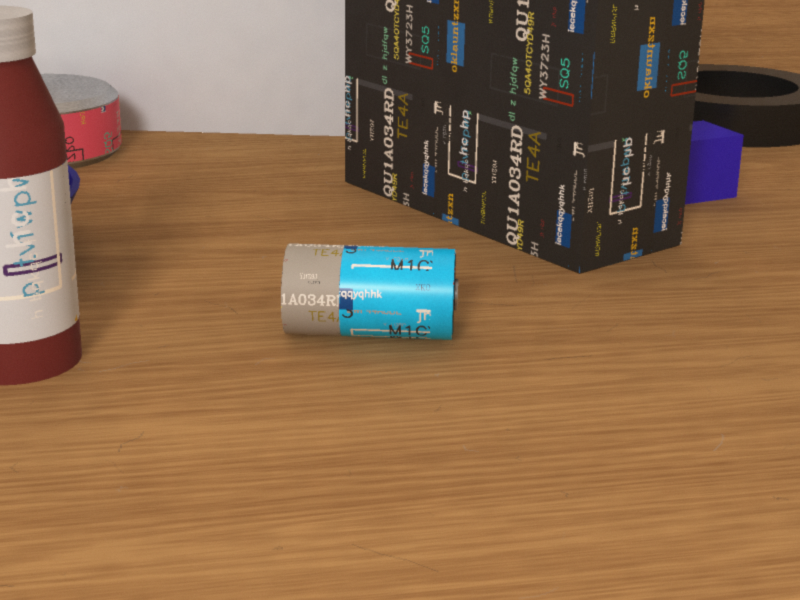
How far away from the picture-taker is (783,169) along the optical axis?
70.7 centimetres

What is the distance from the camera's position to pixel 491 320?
50.3 cm

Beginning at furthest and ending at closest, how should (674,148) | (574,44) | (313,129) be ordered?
(313,129)
(674,148)
(574,44)

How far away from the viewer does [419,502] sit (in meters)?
0.375

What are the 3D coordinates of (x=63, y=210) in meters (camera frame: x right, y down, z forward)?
(-0.111, -0.030, 0.439)

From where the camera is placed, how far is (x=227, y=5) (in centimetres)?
73.7

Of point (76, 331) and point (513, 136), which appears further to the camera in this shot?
point (513, 136)

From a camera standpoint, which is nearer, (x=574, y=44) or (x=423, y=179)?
(x=574, y=44)

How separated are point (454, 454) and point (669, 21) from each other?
0.229 meters

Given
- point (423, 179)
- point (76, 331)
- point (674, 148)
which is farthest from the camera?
point (423, 179)

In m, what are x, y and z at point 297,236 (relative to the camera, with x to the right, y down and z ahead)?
(-0.046, -0.028, 0.592)

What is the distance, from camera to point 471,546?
1.162ft

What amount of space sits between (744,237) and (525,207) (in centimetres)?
10.7

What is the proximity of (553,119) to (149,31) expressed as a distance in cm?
29.5

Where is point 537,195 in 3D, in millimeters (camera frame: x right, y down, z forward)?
(58, -44, 561)

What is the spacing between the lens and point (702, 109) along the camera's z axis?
0.749m

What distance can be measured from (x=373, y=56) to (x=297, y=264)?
0.191m

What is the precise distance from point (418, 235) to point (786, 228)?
0.171 m

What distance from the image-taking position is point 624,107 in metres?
0.538

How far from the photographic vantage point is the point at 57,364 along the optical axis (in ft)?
1.476

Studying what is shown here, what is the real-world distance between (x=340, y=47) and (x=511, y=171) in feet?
0.681

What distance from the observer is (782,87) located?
811 mm
